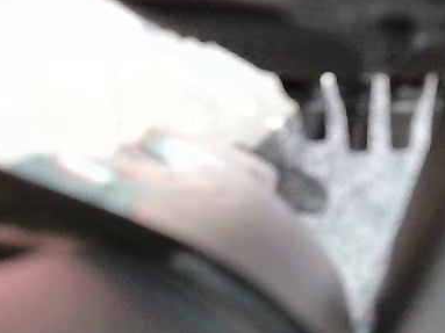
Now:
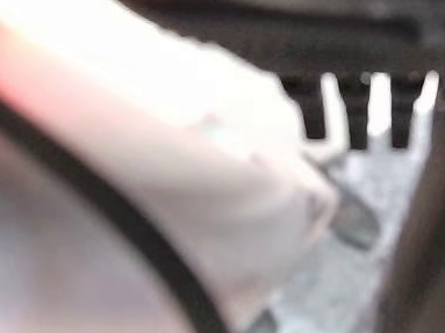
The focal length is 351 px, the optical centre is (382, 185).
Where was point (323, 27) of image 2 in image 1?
on the gripper
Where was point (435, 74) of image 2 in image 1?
on the gripper
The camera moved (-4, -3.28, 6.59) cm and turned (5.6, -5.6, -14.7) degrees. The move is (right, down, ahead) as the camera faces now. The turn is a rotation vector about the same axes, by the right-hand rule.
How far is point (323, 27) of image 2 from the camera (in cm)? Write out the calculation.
Same point in image 1: it moves with the camera, so can't triangulate
Depth by eye ≈ 5.1 cm
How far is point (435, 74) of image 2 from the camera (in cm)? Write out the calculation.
Same point in image 1: it moves with the camera, so can't triangulate
Depth by eye ≈ 6.5 cm
